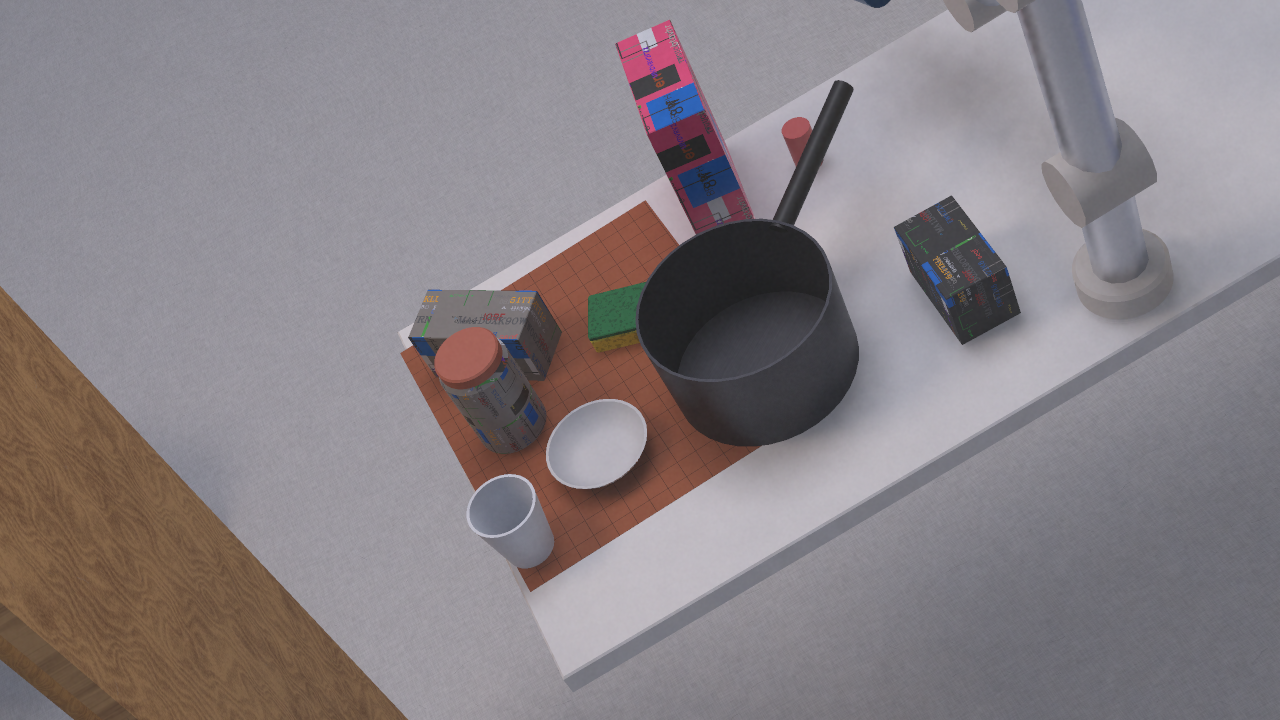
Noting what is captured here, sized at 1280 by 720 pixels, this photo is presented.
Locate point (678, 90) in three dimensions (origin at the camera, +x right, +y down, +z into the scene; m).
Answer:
(0.039, -0.273, 1.947)

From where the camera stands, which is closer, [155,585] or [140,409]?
[155,585]

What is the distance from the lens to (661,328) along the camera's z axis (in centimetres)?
195.0

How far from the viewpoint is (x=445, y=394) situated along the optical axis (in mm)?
2083

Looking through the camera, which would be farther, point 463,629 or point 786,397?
point 463,629

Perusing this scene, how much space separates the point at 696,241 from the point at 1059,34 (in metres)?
0.472

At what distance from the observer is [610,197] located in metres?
3.332

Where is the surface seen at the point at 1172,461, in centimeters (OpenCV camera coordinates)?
(73.2, 13.9, 264.6)

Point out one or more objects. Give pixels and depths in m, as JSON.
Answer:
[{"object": "box", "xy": [683, 128], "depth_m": 1.930}]

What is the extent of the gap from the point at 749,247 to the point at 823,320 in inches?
6.57

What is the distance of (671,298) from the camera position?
6.422 ft

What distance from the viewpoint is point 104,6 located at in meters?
4.233

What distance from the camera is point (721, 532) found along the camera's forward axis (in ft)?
6.074

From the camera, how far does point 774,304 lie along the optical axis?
6.546 ft

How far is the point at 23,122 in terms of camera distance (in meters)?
4.072

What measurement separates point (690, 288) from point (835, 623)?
856mm

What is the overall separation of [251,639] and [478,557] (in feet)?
2.889

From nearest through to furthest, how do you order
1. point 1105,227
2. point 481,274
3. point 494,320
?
point 1105,227, point 494,320, point 481,274
